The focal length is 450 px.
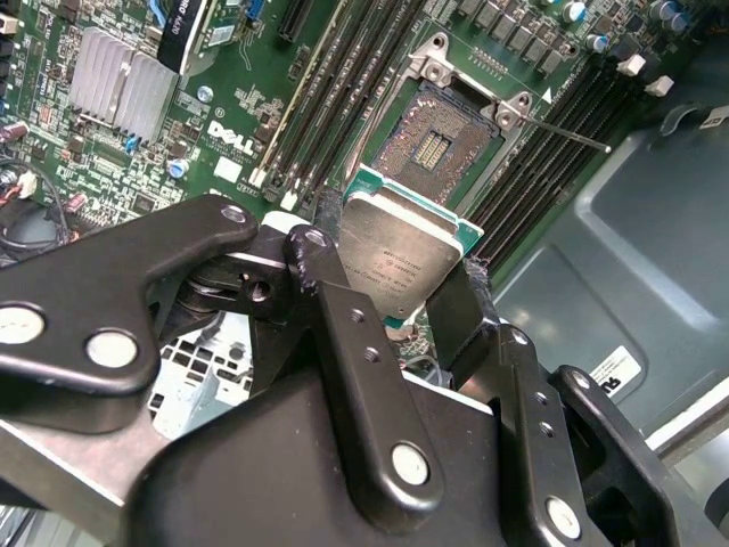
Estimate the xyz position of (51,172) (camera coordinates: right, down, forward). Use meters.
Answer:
(-0.179, -0.057, 0.257)

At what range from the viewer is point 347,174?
258 millimetres

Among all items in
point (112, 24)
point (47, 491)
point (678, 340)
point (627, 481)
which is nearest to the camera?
point (47, 491)

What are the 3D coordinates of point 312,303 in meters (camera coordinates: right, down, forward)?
(-0.010, 0.007, 0.091)

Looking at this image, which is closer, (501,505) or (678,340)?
(501,505)

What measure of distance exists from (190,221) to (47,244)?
0.766 feet

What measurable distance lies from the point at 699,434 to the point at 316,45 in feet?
0.76

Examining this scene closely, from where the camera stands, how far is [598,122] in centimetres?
24.8

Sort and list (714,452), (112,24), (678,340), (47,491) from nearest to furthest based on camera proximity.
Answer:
(47,491) → (678,340) → (112,24) → (714,452)

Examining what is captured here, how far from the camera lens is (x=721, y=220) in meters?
0.19

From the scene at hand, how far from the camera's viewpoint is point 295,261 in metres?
0.10

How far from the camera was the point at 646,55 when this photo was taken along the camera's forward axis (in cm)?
22.3

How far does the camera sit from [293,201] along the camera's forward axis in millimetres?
250

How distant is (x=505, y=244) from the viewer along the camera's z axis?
285 mm

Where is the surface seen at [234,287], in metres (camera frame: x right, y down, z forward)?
(-0.031, 0.004, 0.107)

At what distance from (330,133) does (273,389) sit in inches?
7.73

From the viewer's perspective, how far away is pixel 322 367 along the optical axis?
0.261 ft

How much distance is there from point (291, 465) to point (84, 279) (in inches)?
1.67

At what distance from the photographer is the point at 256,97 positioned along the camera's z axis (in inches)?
9.38

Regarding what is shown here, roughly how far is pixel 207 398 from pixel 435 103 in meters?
0.20

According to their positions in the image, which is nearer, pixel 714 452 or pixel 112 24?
pixel 112 24

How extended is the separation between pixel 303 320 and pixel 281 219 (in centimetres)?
4.5
